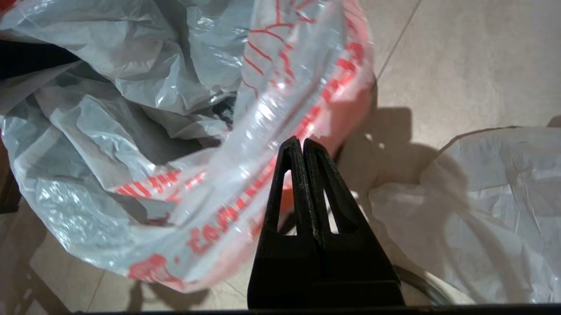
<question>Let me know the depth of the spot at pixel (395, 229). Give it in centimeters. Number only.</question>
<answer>36.5</answer>
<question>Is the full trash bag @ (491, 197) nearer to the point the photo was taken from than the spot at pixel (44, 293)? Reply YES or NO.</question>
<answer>YES</answer>
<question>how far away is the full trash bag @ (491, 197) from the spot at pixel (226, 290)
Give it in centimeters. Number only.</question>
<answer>42.2</answer>
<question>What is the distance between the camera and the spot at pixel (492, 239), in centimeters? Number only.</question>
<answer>25.7</answer>
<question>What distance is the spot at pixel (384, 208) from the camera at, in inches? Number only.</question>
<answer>15.0</answer>
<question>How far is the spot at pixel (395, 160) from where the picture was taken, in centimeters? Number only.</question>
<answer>40.8</answer>
